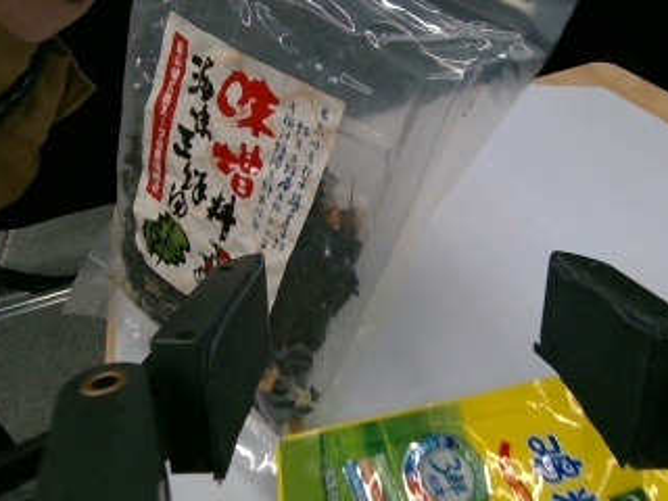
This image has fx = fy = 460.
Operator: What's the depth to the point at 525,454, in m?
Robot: About 0.218 m from the camera.
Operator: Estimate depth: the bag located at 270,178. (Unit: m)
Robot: Looks like 0.190 m.
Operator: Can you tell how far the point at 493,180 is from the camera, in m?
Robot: 0.381 m.
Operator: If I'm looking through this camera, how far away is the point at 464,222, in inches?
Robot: That's 13.8 in.
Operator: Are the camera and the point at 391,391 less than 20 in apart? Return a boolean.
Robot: True
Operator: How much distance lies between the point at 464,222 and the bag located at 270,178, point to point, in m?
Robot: ~0.205 m
